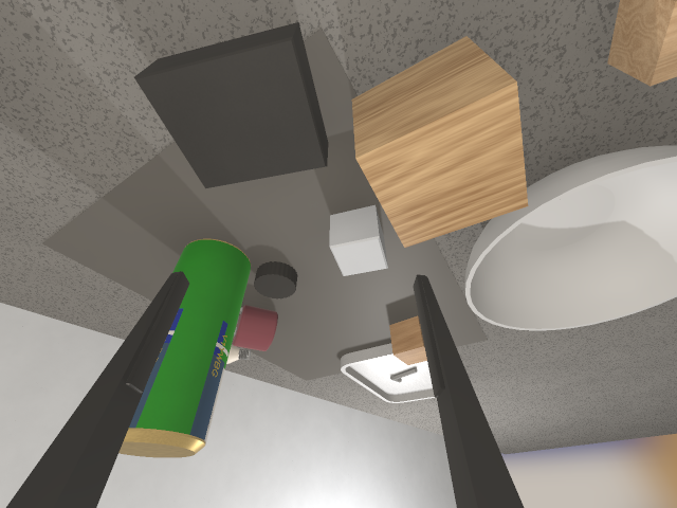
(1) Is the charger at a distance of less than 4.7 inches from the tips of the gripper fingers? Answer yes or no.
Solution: No.
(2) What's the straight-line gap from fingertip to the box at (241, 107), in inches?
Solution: About 3.3 inches.
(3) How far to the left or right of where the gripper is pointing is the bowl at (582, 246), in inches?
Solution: 7.8 inches right.
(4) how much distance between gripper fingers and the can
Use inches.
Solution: About 4.3 inches.
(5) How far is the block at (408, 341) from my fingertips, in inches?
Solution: About 9.1 inches.
